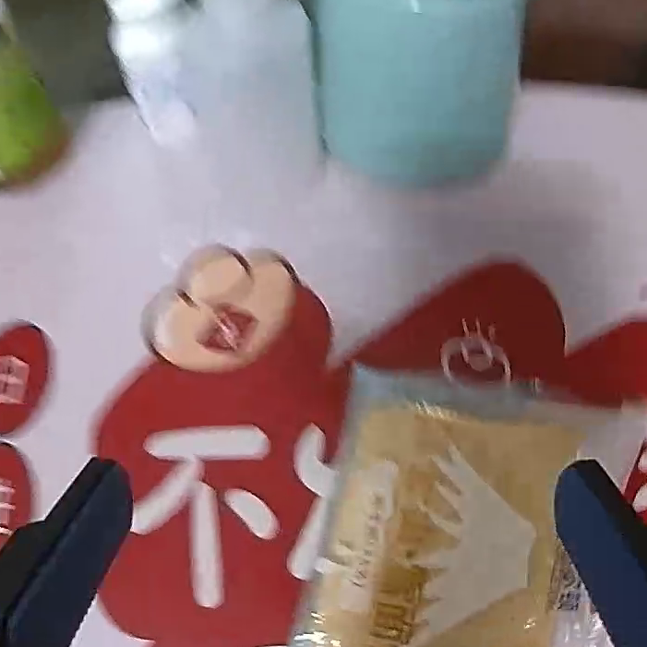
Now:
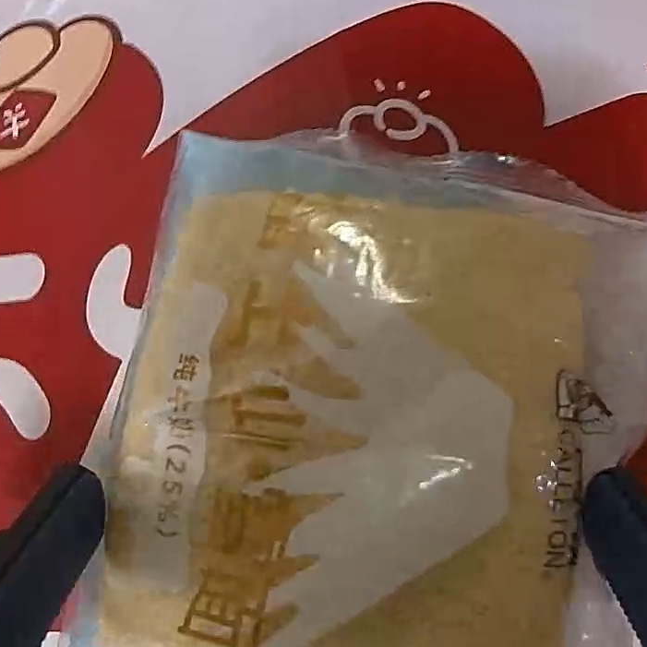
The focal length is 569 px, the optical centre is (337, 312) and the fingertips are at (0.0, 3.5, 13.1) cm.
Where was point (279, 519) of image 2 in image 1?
[419, 579]
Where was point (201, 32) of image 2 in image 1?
[352, 281]
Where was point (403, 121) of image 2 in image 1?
[479, 353]
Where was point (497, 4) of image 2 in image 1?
[541, 251]
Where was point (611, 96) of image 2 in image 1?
[609, 323]
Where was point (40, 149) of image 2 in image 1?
[253, 357]
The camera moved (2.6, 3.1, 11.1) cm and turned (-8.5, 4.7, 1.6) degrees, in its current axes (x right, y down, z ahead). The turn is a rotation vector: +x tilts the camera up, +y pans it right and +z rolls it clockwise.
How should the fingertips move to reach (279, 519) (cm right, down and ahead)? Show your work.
Same point in image 1: (419, 579)
Lens distortion: too large to triangulate
Depth by eye ≈ 9.4 cm
Right of the camera ≈ -1.0 cm
Down from the camera ≈ 3.6 cm
From the fingertips = (right, down, depth) - fingertips = (-1.0, 3.6, 9.4) - (0.0, 3.5, 13.1) = (-1.0, 0.1, -3.7) cm
If I closed now, would that point be between the fingertips? maybe
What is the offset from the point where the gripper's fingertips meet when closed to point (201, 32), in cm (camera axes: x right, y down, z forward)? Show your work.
Same point in image 1: (352, 281)
Lens distortion: too large to triangulate
Depth by eye ≈ 16.0 cm
Right of the camera ≈ -4.3 cm
Down from the camera ≈ -8.8 cm
From the fingertips = (right, down, depth) - fingertips = (-4.3, -8.8, 16.0) - (0.0, 3.5, 13.1) = (-4.3, -12.3, 2.9) cm
If I closed now, would that point be between the fingertips? no
